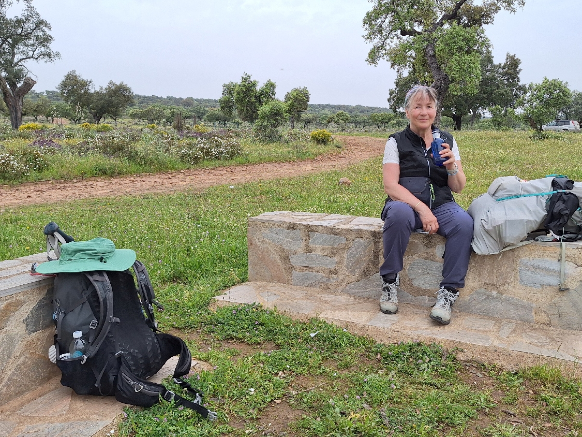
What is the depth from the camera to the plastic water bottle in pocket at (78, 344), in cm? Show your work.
Edges: (77, 330), (77, 358)
Physical span across the line of sight ≈ 12.6 cm
Span in pixels = 358 − 330 = 28 px
Focal length ≈ 470 px
Depth = focal length × physical span / span in pixels = 470 × 12.6 / 28 = 211.5 cm
